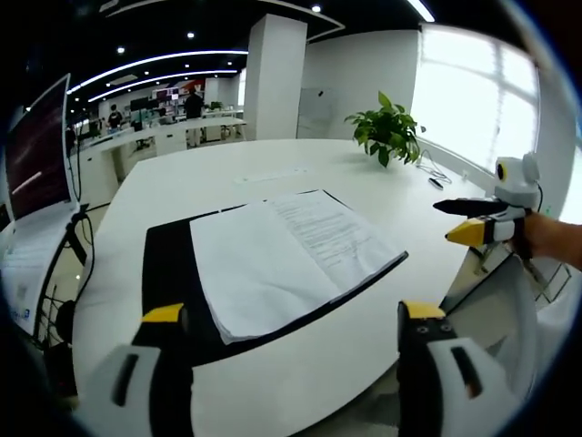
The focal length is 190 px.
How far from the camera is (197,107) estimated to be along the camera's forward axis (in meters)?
3.396

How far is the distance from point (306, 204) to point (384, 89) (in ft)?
8.722

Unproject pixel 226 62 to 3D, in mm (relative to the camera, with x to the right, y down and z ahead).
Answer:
(-2189, -5132, 4466)

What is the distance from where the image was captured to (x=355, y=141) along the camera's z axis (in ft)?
4.819

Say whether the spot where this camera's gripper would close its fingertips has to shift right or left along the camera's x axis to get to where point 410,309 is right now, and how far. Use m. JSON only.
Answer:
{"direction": "right", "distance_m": 0.064}

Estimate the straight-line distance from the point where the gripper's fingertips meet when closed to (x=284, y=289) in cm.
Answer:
15.4

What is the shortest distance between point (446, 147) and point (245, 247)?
2.467m

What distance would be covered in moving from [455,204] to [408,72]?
8.684 feet

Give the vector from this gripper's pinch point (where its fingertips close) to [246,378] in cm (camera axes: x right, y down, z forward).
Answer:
(-5.6, 12.3, 4.0)

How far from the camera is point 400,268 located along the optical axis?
31.9 centimetres

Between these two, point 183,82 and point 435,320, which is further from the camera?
point 183,82

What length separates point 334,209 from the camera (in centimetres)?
45.0

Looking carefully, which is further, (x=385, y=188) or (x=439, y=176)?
(x=439, y=176)

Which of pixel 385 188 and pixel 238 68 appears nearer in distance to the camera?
pixel 385 188

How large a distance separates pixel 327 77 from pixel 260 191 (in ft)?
10.920

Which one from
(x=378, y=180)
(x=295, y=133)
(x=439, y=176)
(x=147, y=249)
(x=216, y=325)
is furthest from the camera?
(x=295, y=133)

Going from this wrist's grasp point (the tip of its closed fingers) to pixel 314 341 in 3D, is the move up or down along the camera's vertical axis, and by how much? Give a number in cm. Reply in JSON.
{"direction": "down", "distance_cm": 9.7}

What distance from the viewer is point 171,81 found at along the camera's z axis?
4318 mm

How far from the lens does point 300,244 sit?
343mm

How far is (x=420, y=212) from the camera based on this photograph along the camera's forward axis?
518 millimetres

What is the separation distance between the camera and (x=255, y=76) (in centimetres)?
223.9

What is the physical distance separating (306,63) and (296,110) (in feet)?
4.834

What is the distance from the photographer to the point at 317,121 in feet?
10.423

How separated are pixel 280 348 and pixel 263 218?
0.870 ft

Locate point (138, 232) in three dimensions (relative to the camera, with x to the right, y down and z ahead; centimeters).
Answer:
(-35.1, 3.2, 33.0)

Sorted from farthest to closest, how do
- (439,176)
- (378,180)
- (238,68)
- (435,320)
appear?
1. (238,68)
2. (439,176)
3. (378,180)
4. (435,320)

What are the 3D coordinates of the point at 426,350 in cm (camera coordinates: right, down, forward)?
(5.5, 5.5, 5.0)
